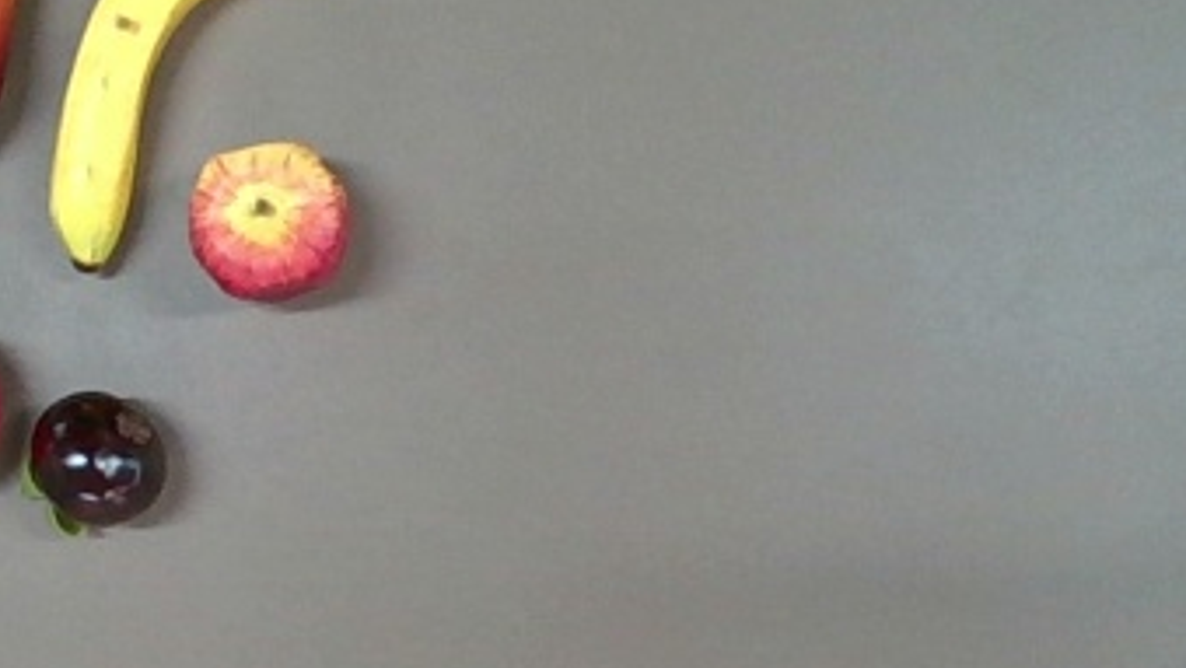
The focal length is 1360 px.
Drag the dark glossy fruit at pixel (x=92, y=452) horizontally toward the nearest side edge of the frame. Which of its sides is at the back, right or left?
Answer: right
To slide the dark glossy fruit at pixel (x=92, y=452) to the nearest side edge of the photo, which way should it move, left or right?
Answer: left
